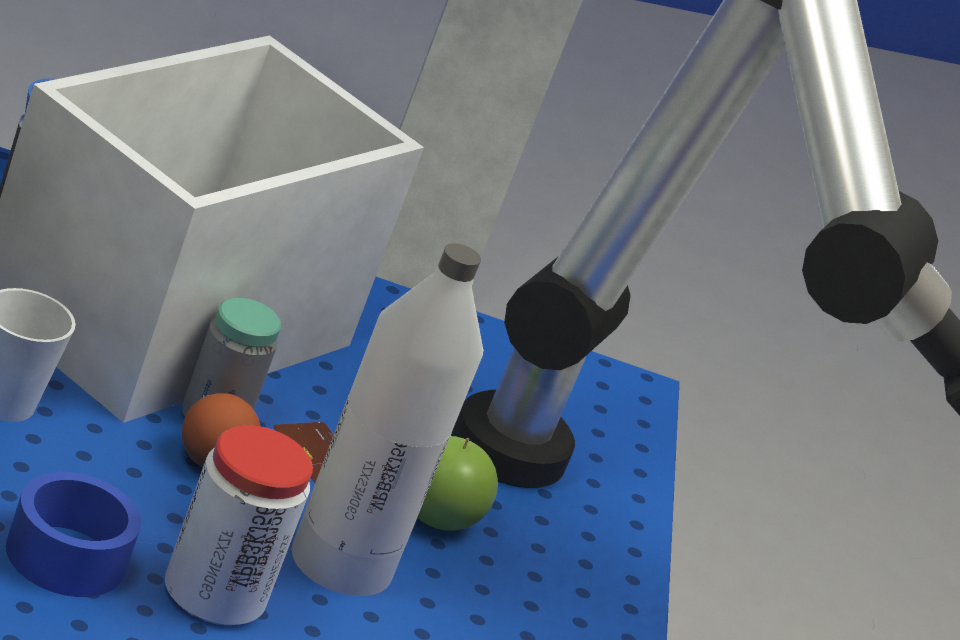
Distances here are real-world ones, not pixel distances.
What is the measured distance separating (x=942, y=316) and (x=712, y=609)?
1495 mm

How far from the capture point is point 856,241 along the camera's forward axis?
2204mm

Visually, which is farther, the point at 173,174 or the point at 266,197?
the point at 173,174

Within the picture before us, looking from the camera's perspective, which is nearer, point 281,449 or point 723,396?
point 281,449

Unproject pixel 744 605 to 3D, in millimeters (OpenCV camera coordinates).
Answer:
(346, 373, 3739)

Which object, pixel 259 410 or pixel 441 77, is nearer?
pixel 259 410

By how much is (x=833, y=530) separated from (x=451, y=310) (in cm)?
184.2

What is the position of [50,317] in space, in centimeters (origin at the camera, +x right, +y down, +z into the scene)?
(-36.0, -0.2, 239.7)

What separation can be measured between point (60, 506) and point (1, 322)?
199 mm

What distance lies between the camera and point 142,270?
2.387m

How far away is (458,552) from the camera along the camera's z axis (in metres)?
2.447

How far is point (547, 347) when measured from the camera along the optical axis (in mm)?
2496

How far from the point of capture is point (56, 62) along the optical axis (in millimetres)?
4354

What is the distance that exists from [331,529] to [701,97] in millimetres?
469

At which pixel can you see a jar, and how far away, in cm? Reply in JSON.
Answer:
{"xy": [239, 525], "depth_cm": 219.6}

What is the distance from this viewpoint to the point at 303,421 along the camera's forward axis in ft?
8.322

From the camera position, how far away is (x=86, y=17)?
4.513 m

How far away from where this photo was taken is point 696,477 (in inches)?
156.19
